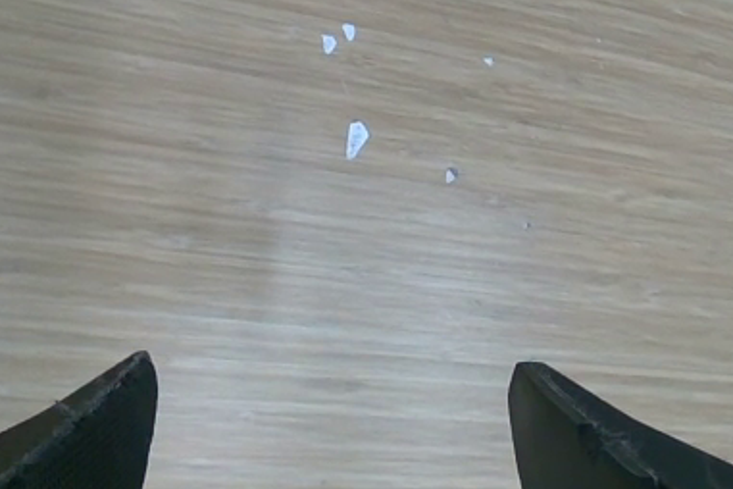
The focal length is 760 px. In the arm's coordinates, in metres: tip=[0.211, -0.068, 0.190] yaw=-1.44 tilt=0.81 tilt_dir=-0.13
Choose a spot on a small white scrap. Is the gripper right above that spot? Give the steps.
Small white scrap: at (356, 137)
Spot straight below the gripper: (230, 283)
Error right in the image ≈ 0.055 m
Error up in the image ≈ 0.062 m
Image right, in the arm's axes = (cos(yaw), sin(yaw)) = (cos(-1.44), sin(-1.44)) = (0.130, -0.991)
Image up, in the arm's axes = (-sin(yaw), cos(yaw)) = (0.991, 0.130)
Move = error right × image right + error up × image up = 0.055 × (0.130, -0.991) + 0.062 × (0.991, 0.130) = (0.069, -0.046) m
Target = tip + move = (0.211, -0.068) + (0.069, -0.046) = (0.280, -0.114) m
Length of the move = √(0.069² + (-0.046)²) = 0.083 m
Lined up (within 0.02 m)? 0.083 ≥ 0.02, so no
